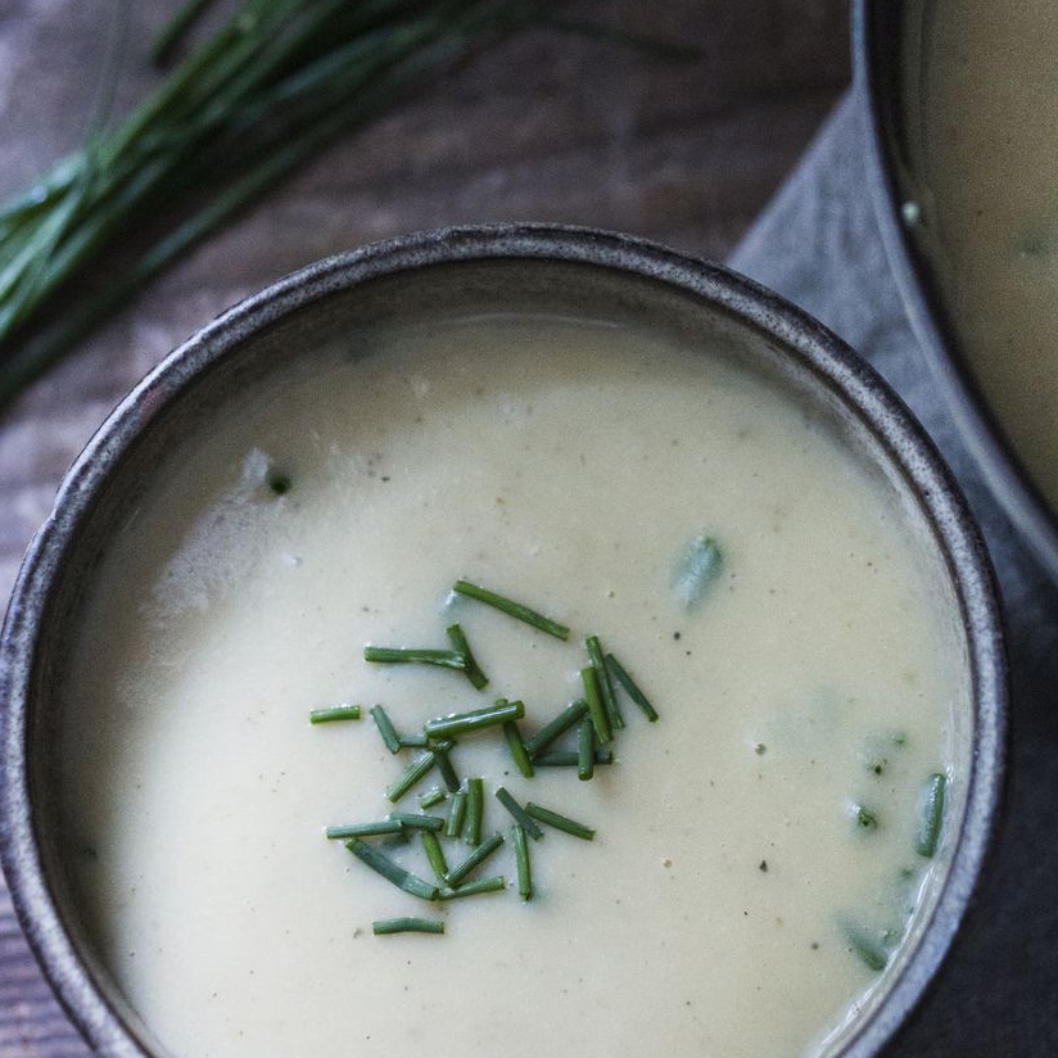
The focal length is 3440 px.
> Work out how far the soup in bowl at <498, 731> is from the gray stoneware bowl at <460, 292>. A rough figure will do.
roughly 6 cm
